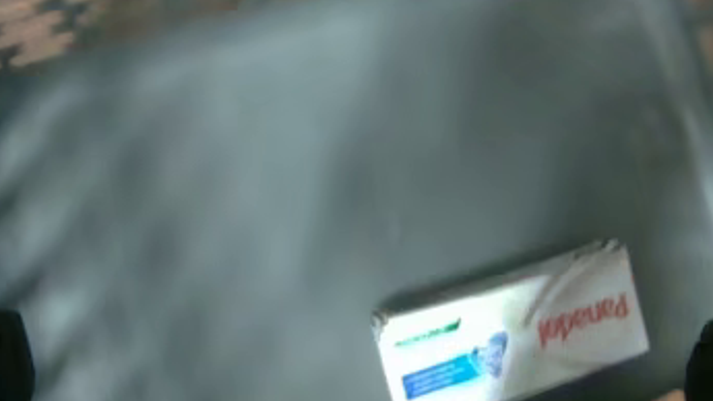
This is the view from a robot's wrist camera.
TCP lateral offset to the white box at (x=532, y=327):
right: 2.9 inches
